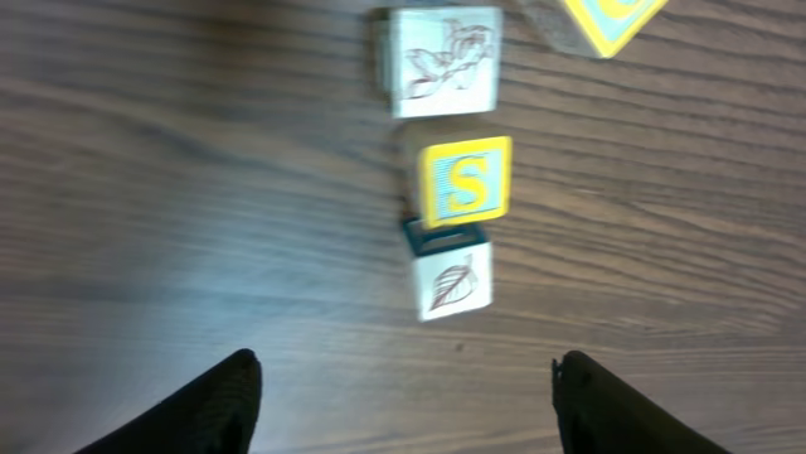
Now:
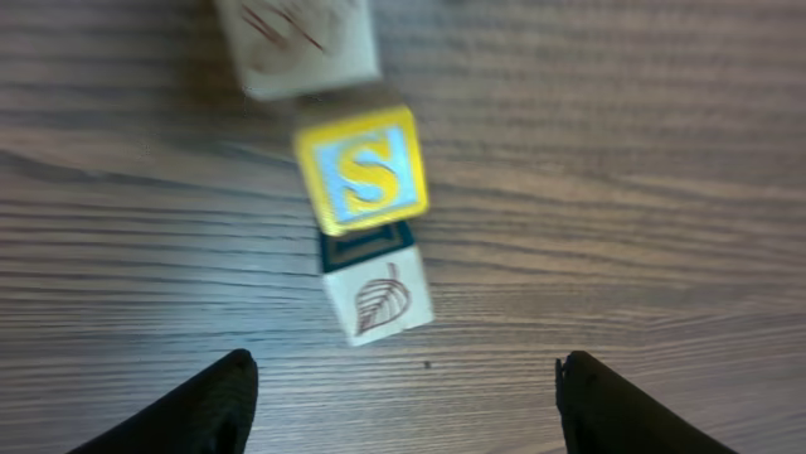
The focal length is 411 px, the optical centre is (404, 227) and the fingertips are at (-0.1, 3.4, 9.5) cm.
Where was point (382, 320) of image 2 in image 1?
[449, 301]
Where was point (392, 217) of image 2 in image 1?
[477, 219]
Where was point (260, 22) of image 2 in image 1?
[419, 60]
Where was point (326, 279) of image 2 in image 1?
[418, 261]
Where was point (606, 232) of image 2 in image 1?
[621, 249]
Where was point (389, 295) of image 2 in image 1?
[460, 280]
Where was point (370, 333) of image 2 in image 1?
[438, 310]
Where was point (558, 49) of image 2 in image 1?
[608, 99]
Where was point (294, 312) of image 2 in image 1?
[362, 289]
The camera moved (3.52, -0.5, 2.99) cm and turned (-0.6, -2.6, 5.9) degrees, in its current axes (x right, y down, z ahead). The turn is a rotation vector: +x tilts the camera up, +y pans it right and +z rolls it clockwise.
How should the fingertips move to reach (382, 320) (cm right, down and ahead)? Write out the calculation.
Same point in image 1: (449, 301)
Lens distortion: small
Without the rotation = (449, 301) rotated by (0.6, 2.6, -5.9) degrees = (475, 291)
Parallax in x = 475 − 382 = 93 px
Pixels from centre = 475 − 404 = 71 px
Depth = (focal length × move right − pixels from centre × move ahead) / parallax = (411 × 3.52 − 71 × 2.99) / 93 = (1446.72 − 212.29) / 93 = 1234.43 / 93 = 13.3 cm
Right of the camera = (x − centre x) × depth / focal length = (382 − 404) × 13.3 / 411 = -0.7 cm
Down from the camera = (y − centre y) × depth / focal length = (320 − 227) × 13.3 / 411 = 3.0 cm
From the fingertips = (right, down, depth) − fingertips = (-0.7, 3.0, 13.3) − (-0.1, 3.4, 9.5) = (-0.6, -0.4, 3.8) cm
Would closing now pinch that exact spot? no
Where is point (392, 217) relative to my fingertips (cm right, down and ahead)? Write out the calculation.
Same point in image 1: (477, 219)
Lens distortion: small
Without the rotation = (477, 219) rotated by (0.6, 2.6, -5.9) degrees = (495, 206)
Parallax in x = 495 − 392 = 103 px
Pixels from centre = 495 − 404 = 91 px
Depth = (focal length × move right − pixels from centre × move ahead) / parallax = (411 × 3.52 − 91 × 2.99) / 103 = (1446.72 − 272.09) / 103 = 1174.63 / 103 = 11.4 cm
Right of the camera = (x − centre x) × depth / focal length = (392 − 404) × 11.4 / 411 = -0.3 cm
Down from the camera = (y − centre y) × depth / focal length = (217 − 227) × 11.4 / 411 = -0.3 cm
From the fingertips = (right, down, depth) − fingertips = (-0.3, -0.3, 11.4) − (-0.1, 3.4, 9.5) = (-0.2, -3.7, 1.9) cm
Would closing now pinch that exact spot? no
